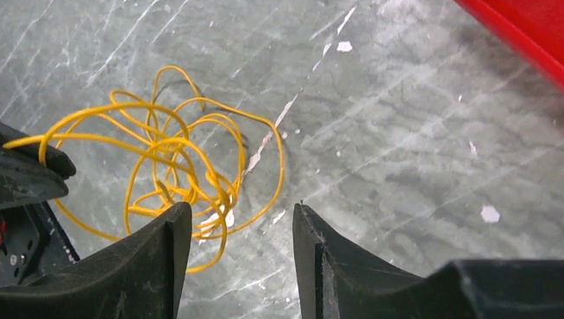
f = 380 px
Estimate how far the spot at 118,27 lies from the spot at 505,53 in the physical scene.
11.5 in
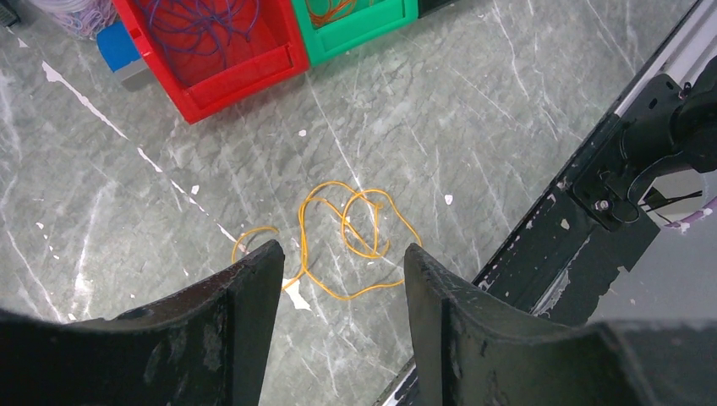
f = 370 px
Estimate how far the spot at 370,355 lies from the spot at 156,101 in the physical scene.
12.2 in
